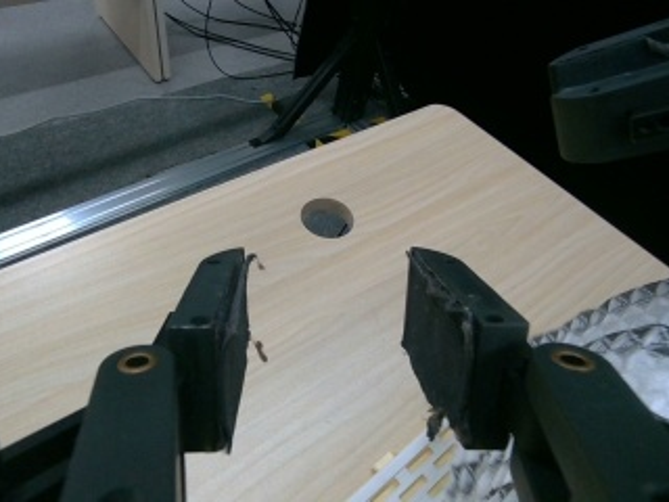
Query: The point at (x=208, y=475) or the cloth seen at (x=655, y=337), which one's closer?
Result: Going with the cloth seen at (x=655, y=337).
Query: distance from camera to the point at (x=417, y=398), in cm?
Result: The camera is 32.9 cm from the point at (x=417, y=398).
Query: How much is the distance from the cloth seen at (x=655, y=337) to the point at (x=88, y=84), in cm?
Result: I'd say 171.4 cm.
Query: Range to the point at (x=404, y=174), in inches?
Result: Depth: 18.8 in.
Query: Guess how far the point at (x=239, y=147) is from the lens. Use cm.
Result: The point at (x=239, y=147) sits about 138.6 cm away.
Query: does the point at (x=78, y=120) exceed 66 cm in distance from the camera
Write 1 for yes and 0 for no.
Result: 1
